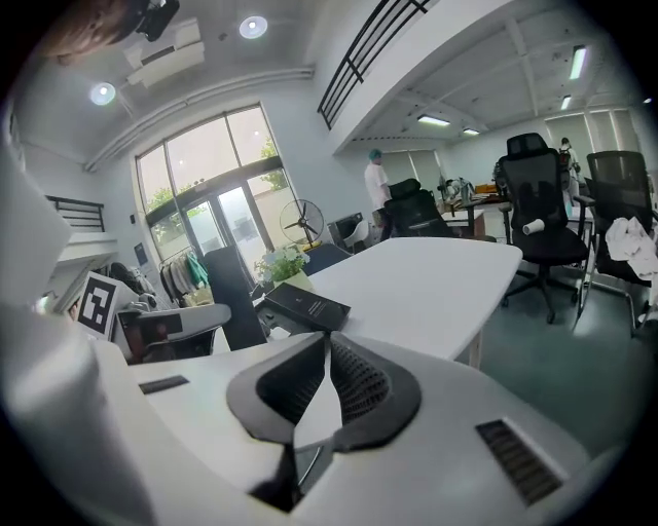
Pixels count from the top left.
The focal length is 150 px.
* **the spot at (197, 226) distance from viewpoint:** 2.79 m
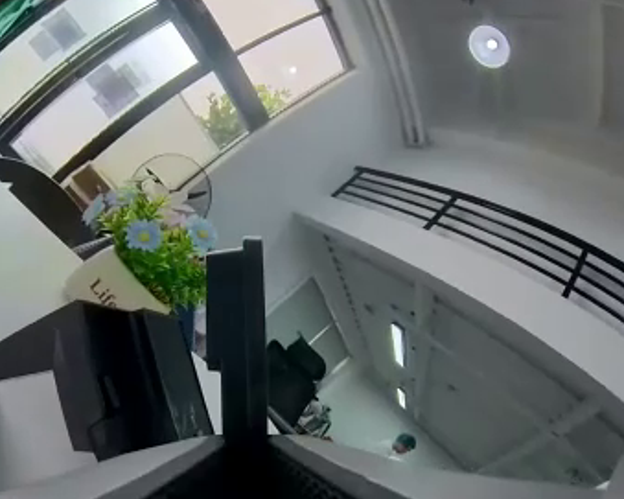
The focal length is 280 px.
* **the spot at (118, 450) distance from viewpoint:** 0.08 m
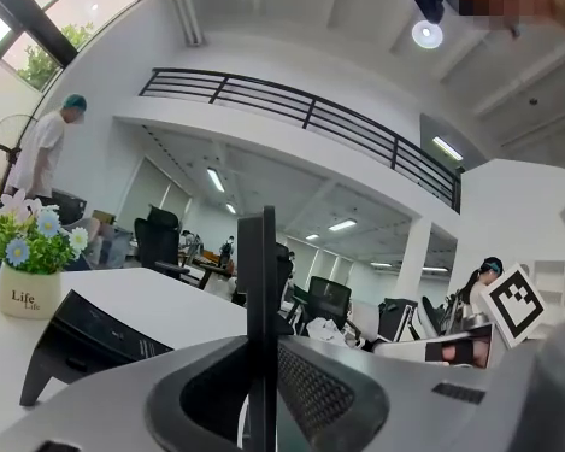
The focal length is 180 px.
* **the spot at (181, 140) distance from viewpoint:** 3.12 m
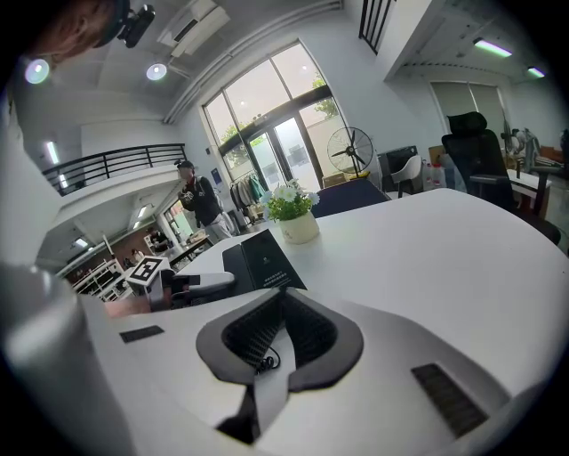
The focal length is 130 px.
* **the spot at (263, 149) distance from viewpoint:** 3.34 m
